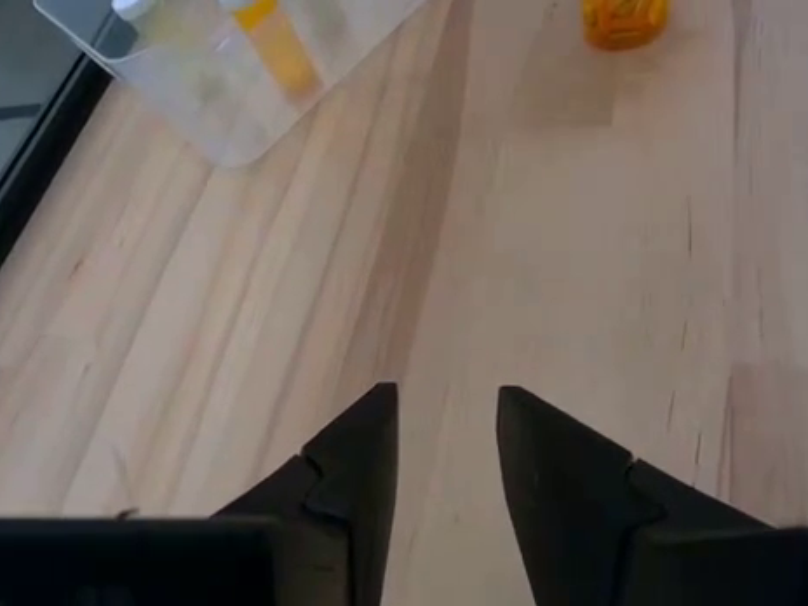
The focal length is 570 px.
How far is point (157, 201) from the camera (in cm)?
31.5
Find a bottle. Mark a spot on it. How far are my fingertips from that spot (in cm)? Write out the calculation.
Where the fingertips would meet: pixel (458, 417), depth ~ 11.0 cm
Bottle: pixel (629, 28), depth ~ 24.7 cm
Forward = object depth - fingertip depth = 24.7 - 11.0 = 13.7 cm
Right of the fingertips ~ 8.8 cm
Down from the fingertips ~ -14.7 cm
Distance = sqrt(forward**2 + right**2 + down**2) = sqrt(13.7**2 + 8.8**2 + (-14.7)**2) = 21.9 cm
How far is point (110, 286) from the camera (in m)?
0.295
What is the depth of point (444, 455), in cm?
19.8
